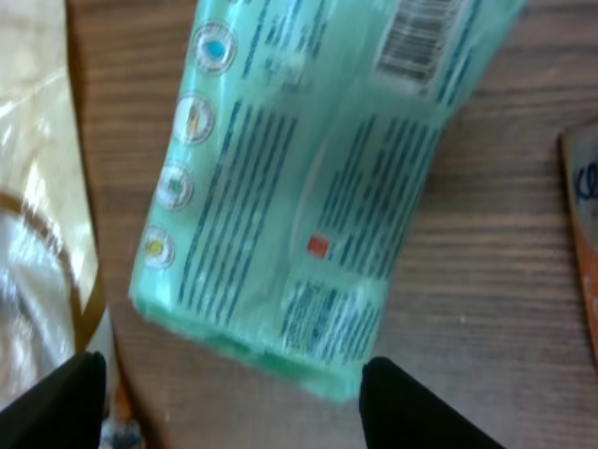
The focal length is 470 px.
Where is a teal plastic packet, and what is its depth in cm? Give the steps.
Pixel: (348, 35)
Edges: (185, 61), (426, 168)
Apparent span = sqrt((426 - 185)^2 + (168 - 61)^2) = 264 px
Real span ≈ 6.7 cm
Depth = focal length * real span / apparent span = 470 * 6.7 / 264 = 11.9 cm
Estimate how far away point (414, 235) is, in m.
0.14
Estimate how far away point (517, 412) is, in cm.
14.2
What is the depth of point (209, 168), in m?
0.13
